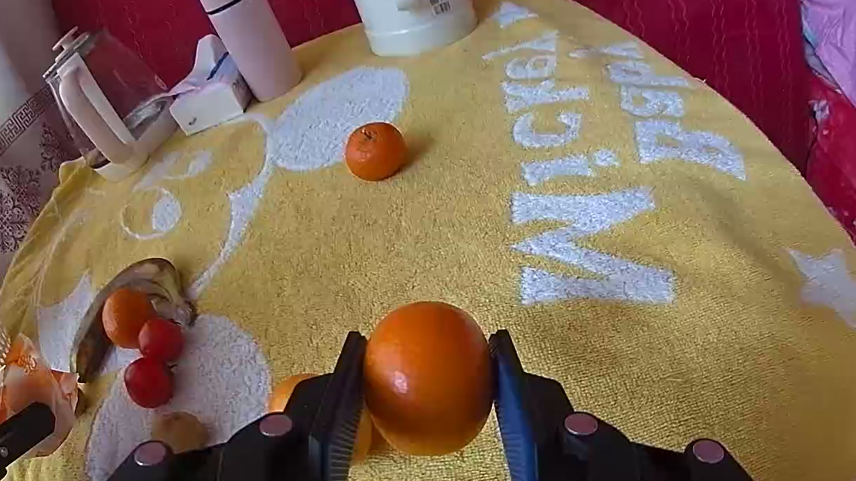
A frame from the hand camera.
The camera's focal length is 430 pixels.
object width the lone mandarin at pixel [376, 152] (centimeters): 4.1
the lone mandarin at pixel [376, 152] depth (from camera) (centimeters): 26.6
